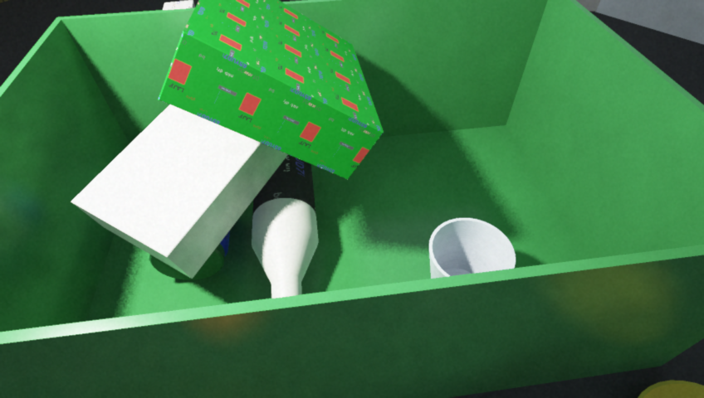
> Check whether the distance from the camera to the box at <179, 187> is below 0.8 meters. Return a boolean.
true
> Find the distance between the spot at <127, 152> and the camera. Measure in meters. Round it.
0.42 meters
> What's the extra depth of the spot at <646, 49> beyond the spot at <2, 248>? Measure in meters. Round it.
1.95 meters
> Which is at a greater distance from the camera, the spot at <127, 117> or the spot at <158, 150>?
the spot at <127, 117>
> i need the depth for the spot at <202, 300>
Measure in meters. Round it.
0.46 meters
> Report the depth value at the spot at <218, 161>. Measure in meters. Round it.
0.40 meters
